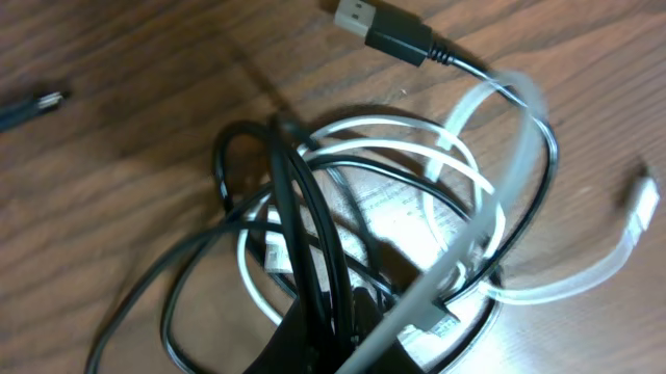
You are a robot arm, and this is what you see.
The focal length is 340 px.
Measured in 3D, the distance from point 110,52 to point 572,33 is 17cm.
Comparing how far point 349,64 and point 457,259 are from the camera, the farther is point 457,259.
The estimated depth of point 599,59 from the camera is 13cm.
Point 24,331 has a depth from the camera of 14cm.
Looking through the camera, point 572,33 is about 13cm away.
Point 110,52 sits 11cm from the camera.
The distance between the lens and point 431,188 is 14cm.
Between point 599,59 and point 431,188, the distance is 8cm.
